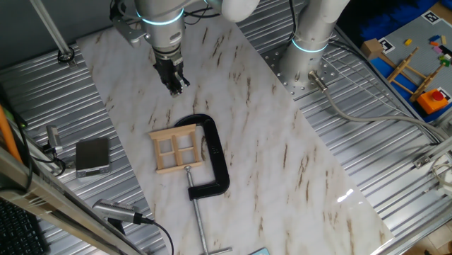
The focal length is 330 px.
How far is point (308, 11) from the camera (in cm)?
96.4
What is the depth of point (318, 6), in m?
0.914
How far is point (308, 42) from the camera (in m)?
1.043
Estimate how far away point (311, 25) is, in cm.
98.4
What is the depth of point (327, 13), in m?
0.924
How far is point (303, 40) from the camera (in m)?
1.045
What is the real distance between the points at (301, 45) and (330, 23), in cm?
12.2
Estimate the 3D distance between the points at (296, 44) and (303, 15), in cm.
11.2
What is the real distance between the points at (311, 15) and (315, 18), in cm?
1.3
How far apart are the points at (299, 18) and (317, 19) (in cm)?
7.6
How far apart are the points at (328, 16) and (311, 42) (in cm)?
11.6
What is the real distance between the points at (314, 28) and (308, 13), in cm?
4.9
